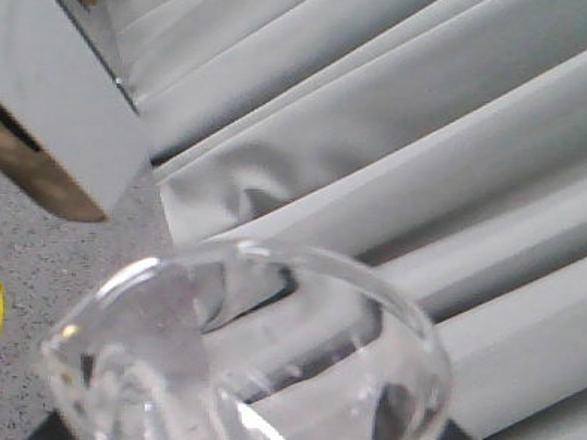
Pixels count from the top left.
the spot at pixel 345,41 depth estimate - 786 millimeters
distance from camera to the spot at pixel 436,85 - 723 millimeters
farther from viewpoint the spot at pixel 533,276 vs the spot at pixel 150,52 - The spot at pixel 150,52
the spot at pixel 375,288 camera depth - 110 millimeters
Euclidean distance the spot at pixel 421,134 to the spot at pixel 481,152 - 97 millimeters
